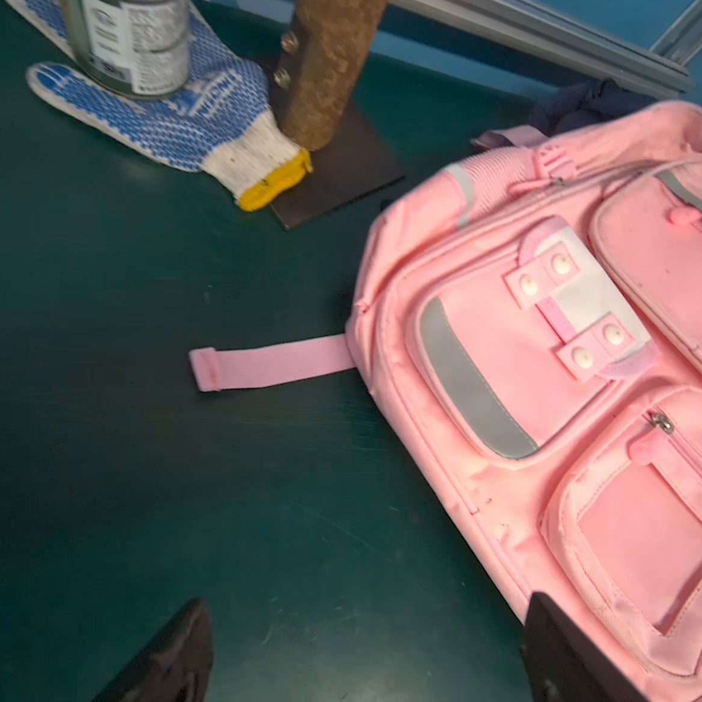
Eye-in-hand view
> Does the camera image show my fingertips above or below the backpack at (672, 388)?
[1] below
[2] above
1
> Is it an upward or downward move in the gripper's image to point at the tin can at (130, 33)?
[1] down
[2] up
2
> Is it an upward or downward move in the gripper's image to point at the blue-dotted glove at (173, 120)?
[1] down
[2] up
2
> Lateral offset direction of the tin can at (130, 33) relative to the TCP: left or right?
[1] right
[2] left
2
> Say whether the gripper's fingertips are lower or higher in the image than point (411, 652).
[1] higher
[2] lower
1
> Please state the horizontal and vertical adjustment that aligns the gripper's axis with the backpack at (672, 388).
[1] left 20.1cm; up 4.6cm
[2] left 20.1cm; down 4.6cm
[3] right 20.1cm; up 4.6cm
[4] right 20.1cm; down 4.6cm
4
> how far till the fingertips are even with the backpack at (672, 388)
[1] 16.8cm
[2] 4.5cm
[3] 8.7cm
1
